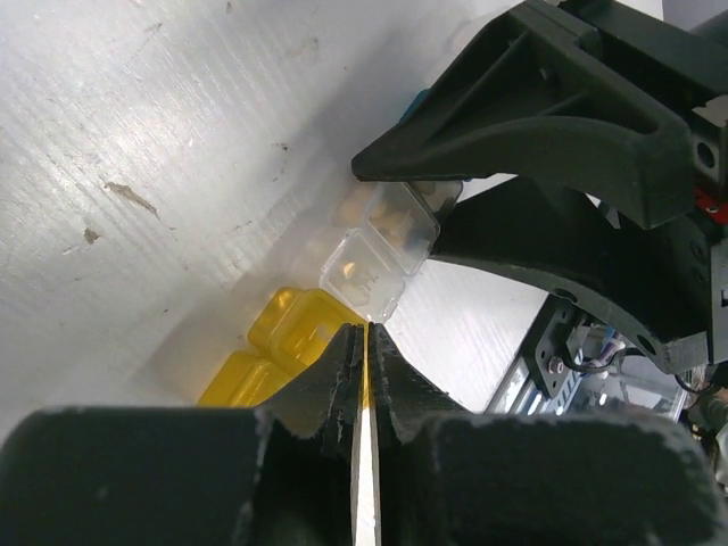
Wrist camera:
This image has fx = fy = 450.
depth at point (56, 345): 12 cm
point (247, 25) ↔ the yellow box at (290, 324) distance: 10 cm
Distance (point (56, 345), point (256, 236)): 7 cm
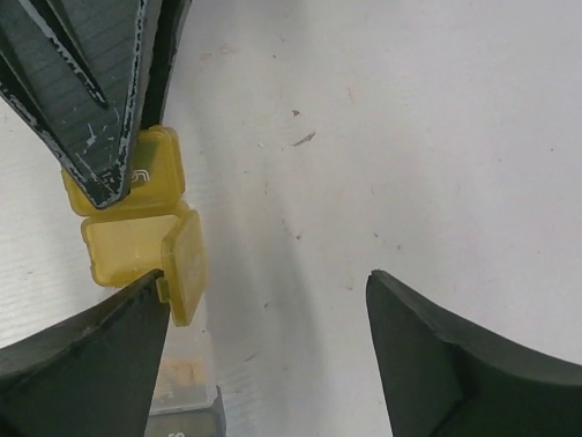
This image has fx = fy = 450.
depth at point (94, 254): 16 cm
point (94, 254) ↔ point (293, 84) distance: 16 cm
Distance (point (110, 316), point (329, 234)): 18 cm
